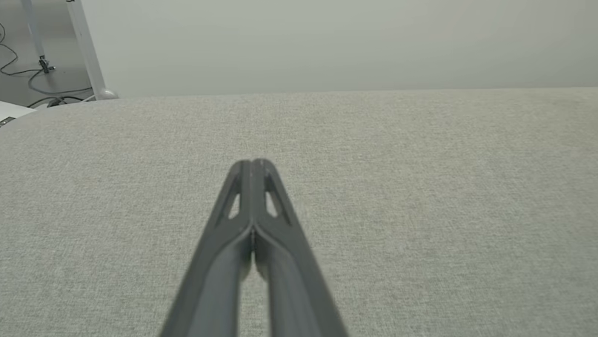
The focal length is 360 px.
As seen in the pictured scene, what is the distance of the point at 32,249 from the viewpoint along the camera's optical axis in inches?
9.21

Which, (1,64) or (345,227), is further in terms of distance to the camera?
(1,64)

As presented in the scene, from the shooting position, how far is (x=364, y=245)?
0.26 meters

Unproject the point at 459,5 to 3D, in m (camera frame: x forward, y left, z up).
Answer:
(0.583, -0.245, 0.252)

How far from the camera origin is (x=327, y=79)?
65.3cm

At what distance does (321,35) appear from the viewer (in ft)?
1.97

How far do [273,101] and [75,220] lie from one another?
24.5 centimetres

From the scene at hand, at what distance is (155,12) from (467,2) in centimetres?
49.1

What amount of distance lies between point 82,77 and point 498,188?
127.6 cm

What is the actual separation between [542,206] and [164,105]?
36.6 centimetres

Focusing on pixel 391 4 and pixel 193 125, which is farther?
pixel 391 4

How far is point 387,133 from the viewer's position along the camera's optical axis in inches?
14.26

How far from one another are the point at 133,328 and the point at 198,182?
123 mm

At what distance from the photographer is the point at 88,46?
1.923 ft

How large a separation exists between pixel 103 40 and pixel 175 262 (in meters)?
0.52

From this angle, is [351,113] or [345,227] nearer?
[345,227]

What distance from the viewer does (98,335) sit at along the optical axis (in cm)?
19.6

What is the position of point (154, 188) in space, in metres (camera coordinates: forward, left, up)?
(0.285, 0.119, -0.017)

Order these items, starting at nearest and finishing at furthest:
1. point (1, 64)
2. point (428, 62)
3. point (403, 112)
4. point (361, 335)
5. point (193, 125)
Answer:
point (361, 335), point (193, 125), point (403, 112), point (428, 62), point (1, 64)

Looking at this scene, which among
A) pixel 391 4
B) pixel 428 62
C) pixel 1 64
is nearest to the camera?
pixel 391 4

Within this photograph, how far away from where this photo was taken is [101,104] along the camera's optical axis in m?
0.41

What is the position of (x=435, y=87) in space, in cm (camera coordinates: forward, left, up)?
(67.0, -23.6, 14.4)

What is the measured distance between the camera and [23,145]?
333 mm
